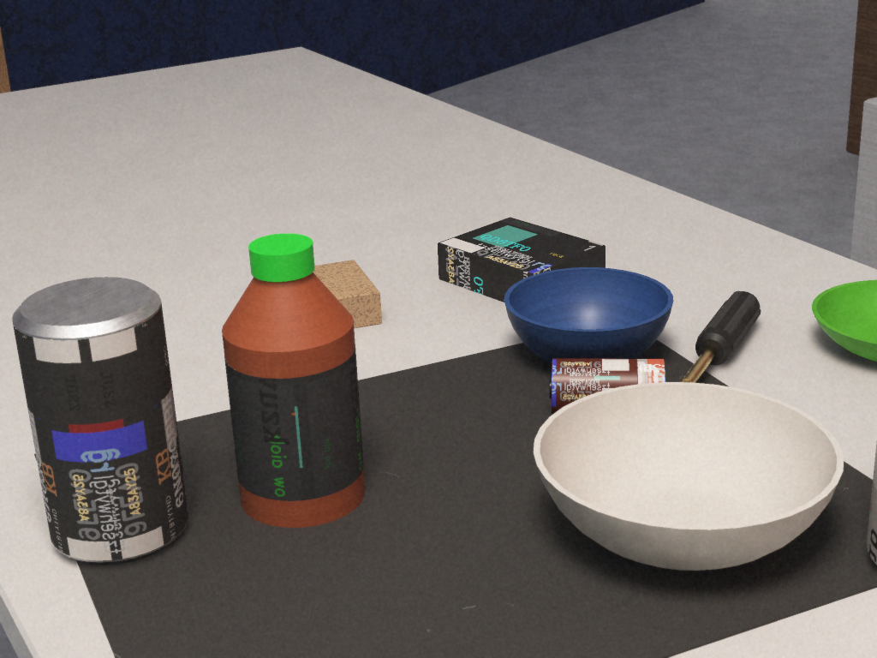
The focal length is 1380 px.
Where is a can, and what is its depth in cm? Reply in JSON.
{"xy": [103, 418], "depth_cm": 61.4}
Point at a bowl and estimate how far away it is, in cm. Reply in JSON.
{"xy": [588, 309], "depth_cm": 86.7}
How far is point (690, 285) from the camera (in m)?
0.940
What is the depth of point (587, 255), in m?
0.929
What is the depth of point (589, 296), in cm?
86.8
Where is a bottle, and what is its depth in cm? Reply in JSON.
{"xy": [293, 391], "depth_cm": 64.2}
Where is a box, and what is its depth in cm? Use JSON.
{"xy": [511, 255], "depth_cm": 92.7}
